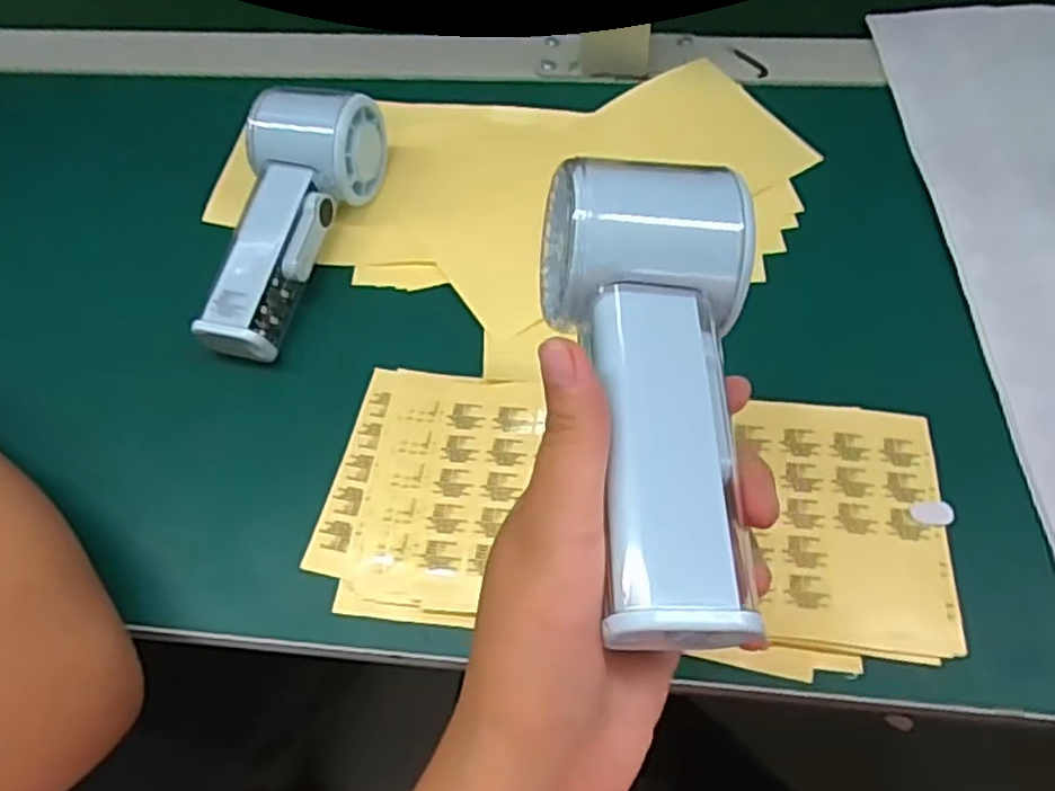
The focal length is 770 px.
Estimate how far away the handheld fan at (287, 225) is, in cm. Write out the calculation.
Edge pixels: (330, 90), (257, 363)
Physical size ≈ 14.7 cm
Size in the image = √((330 − 257)² + (363 − 90)²) = 283 px
Depth = focal length × physical size ÷ size in the image = 770 × 14.7 ÷ 283 = 40.0 cm
